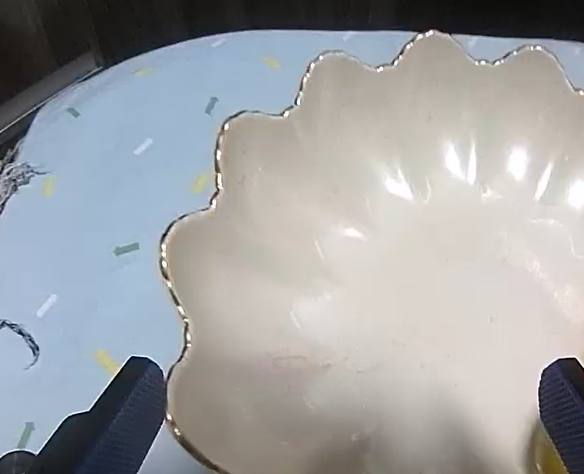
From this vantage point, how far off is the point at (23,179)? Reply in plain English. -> 27.9 cm, roughly.
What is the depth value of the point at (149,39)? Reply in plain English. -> I'd estimate 46.2 cm.
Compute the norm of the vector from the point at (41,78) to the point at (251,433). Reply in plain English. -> Approximately 38.4 cm.
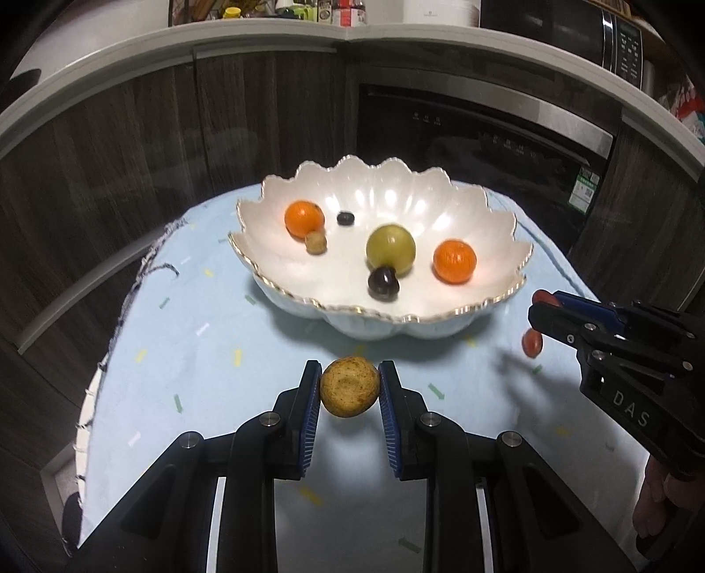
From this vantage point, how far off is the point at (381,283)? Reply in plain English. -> 22.7 cm, roughly.
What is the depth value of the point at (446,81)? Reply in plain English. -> I'd estimate 38.9 cm.
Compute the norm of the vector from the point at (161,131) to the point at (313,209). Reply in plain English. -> Approximately 35.6 cm.
